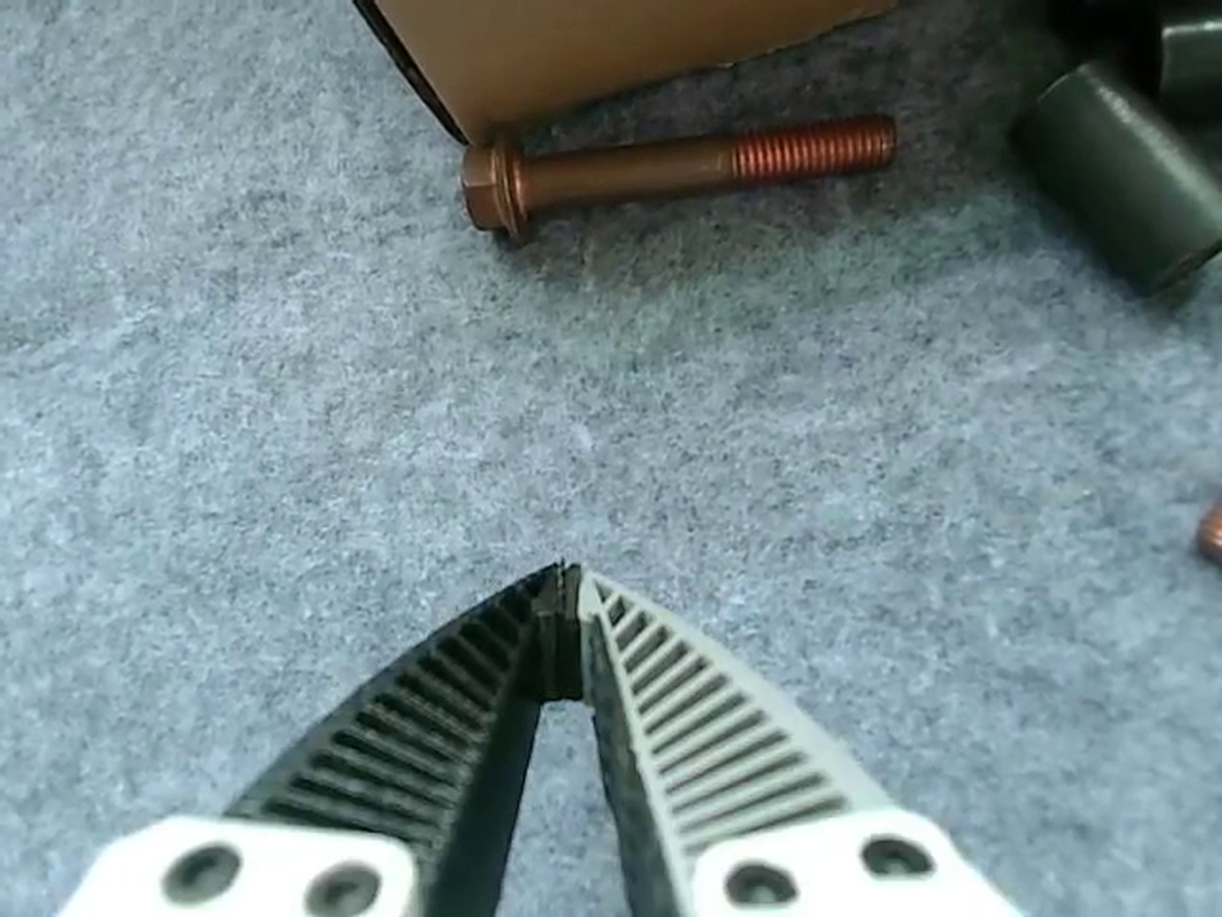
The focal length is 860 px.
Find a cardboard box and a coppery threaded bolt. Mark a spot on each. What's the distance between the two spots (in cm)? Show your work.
Cardboard box: pixel (611, 37), depth ≈ 13.5 cm
Coppery threaded bolt: pixel (671, 169), depth ≈ 14.2 cm
Gap in the image plane ≈ 2.1 cm
Depth gap = 14.2 - 13.5 = 0.7 cm
Total distance = sqrt(gap in the image plane^2 + depth gap^2) = sqrt(2.1^2 + 0.7^2) = 2.2 cm
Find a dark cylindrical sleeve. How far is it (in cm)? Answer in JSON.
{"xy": [1129, 161], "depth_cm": 11.9}
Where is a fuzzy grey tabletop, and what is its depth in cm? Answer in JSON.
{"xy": [228, 384], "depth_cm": 15.5}
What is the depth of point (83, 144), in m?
0.17
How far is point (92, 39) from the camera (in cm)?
17.5
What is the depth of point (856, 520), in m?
0.13
